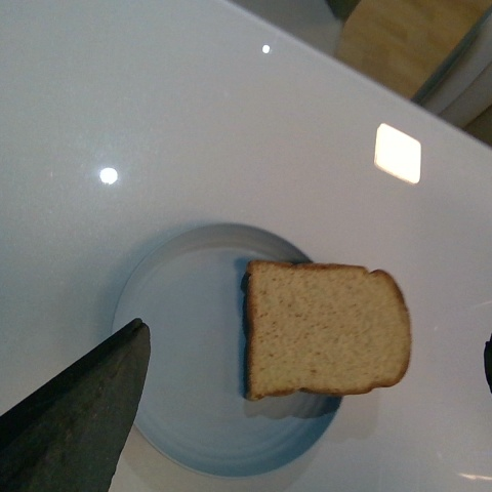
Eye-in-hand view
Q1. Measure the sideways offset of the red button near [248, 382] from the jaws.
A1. Red button not visible.

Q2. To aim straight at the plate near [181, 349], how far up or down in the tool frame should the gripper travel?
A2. Down by 6.3 in.

